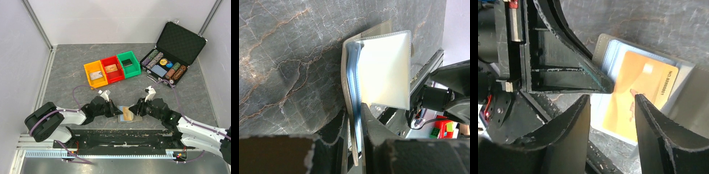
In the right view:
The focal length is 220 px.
The card holder at (707, 89) has a depth from the camera of 20 cm.
The orange card at (636, 75) has a depth from the camera of 22 cm.
In the photo, the card holder at (707, 89) is found to the right of the gripper.
With respect to the gripper tips, the lateral displacement of the orange card at (636, 75) is 2 cm right.
